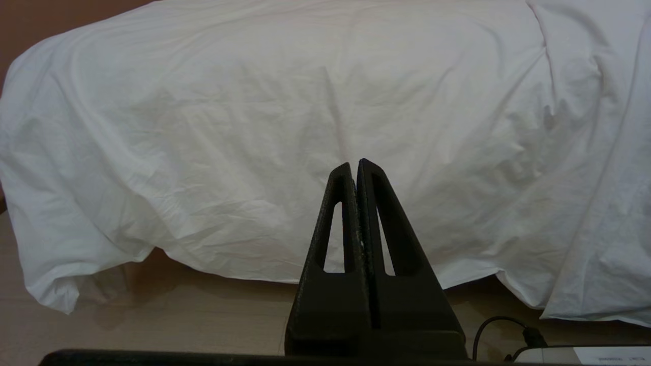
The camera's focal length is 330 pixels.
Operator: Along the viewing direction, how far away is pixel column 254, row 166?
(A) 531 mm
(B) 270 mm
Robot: (A)
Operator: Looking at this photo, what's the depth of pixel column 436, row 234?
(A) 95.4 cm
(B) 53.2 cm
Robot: (B)
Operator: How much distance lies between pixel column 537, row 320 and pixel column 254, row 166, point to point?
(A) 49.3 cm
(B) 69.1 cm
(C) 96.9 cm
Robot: (B)
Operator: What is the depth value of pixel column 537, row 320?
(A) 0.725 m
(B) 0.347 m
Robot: (A)
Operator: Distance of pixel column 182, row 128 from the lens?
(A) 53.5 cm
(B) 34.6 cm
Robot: (A)
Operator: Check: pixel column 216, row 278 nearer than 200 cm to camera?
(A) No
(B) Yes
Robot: (B)
